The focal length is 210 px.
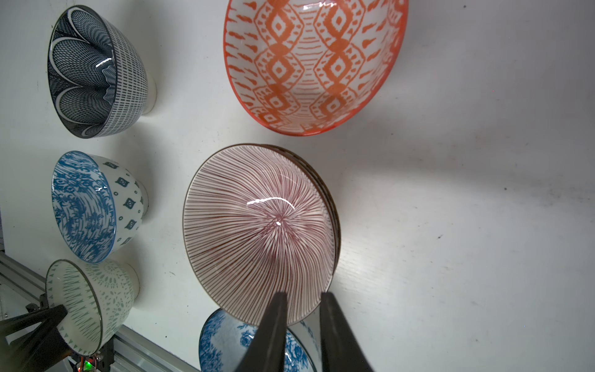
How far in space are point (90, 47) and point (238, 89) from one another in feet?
0.700

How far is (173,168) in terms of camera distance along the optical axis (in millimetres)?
247

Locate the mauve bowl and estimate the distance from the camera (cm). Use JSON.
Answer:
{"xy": [257, 226], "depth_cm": 18.3}

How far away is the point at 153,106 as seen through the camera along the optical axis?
24.5 cm

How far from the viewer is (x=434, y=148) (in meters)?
0.157

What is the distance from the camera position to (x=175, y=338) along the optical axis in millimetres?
283

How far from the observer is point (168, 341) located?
28.9 cm

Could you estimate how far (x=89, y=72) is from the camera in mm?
235

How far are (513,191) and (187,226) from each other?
233 millimetres

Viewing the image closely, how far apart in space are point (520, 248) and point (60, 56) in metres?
0.444

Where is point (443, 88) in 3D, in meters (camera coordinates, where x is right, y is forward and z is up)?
(0.105, 0.151, 0.065)

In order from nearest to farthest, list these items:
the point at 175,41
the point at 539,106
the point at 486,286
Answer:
1. the point at 539,106
2. the point at 486,286
3. the point at 175,41

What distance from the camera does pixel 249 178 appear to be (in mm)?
167

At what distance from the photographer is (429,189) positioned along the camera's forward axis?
0.529 feet

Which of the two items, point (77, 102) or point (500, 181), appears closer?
point (500, 181)

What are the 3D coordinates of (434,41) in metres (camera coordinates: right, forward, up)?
(0.098, 0.149, 0.096)

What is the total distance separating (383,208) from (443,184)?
46mm

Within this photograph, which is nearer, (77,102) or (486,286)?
(486,286)
